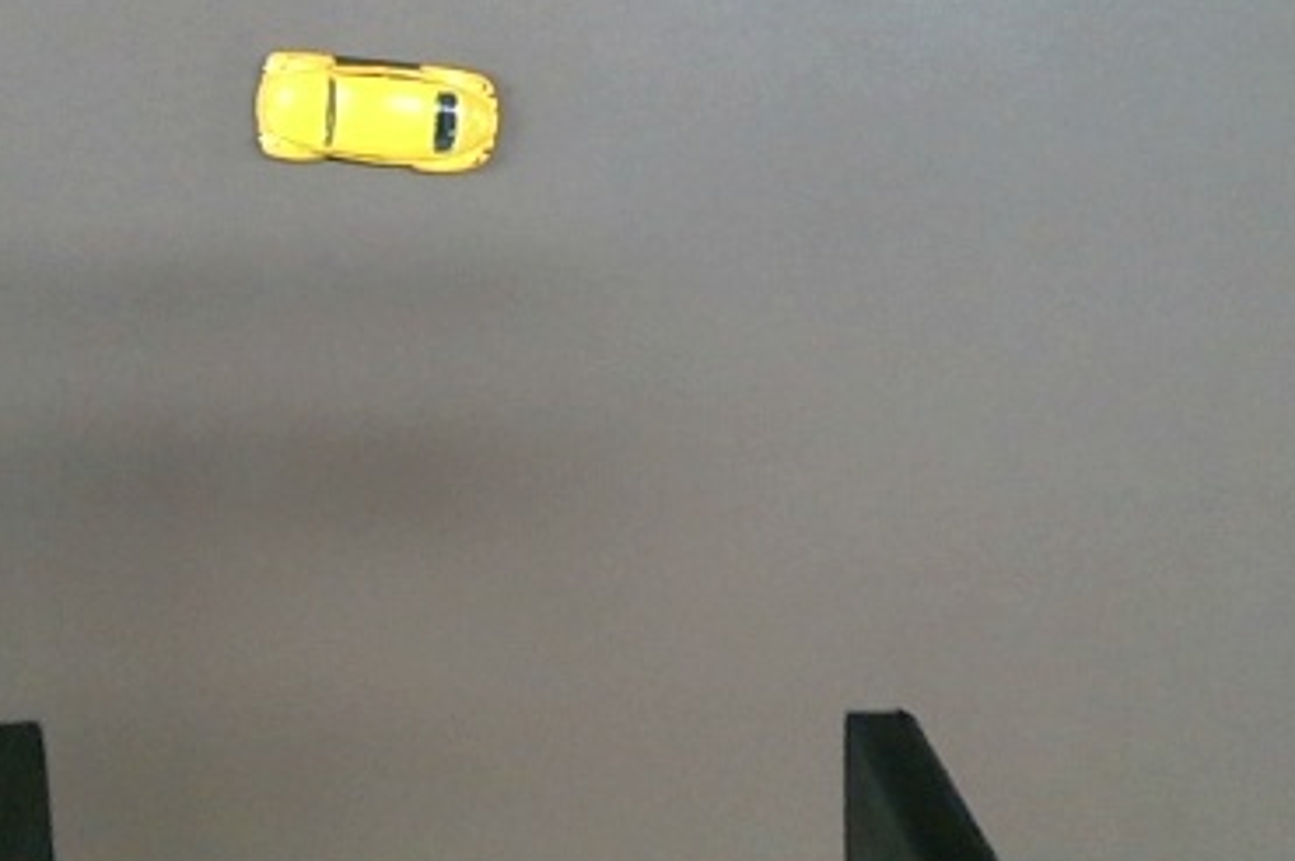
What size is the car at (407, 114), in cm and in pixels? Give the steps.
True size ~ 10.9 cm
Opposite edges: (253, 102), (501, 122)
Size in the image = sqrt((501 - 253)**2 + (122 - 102)**2) = 249 px
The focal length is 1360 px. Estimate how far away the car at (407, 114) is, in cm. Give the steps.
Depth = focal length * true size / size in the image = 1360 * 10.9 / 249 = 59.5 cm
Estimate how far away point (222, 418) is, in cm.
64.4
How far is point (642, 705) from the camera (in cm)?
64.9
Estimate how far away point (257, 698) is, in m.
0.66
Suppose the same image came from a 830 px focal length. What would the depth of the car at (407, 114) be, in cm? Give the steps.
Depth = focal length * true size / size in the image = 830 * 10.9 / 249 = 36.3 cm
